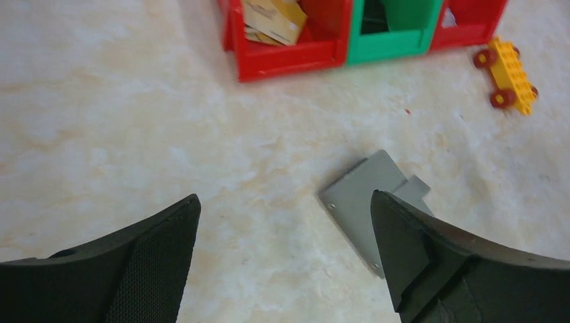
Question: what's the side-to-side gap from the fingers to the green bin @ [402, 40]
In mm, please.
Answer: Right: 131 millimetres

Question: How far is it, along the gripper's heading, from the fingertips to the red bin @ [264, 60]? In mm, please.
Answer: Approximately 172 millimetres

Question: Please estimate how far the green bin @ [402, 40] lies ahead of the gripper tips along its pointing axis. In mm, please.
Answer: Approximately 243 millimetres

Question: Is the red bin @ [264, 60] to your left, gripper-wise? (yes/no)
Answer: Yes

